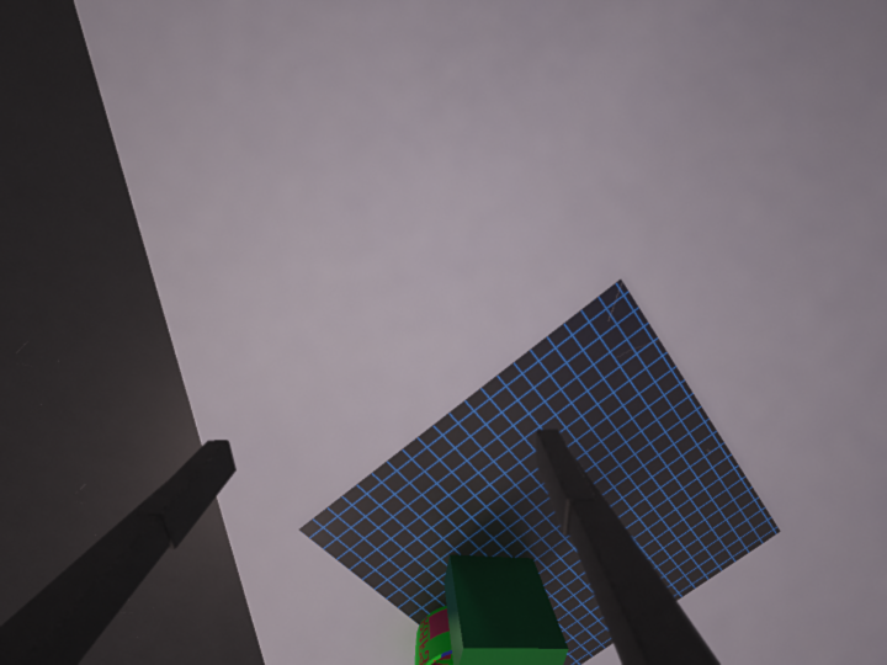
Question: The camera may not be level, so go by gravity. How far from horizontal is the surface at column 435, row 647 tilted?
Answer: 89°

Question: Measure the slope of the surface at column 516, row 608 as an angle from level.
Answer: 90°

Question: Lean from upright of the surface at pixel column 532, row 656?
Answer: 90°

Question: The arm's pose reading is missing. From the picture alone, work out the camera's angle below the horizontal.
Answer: 73°

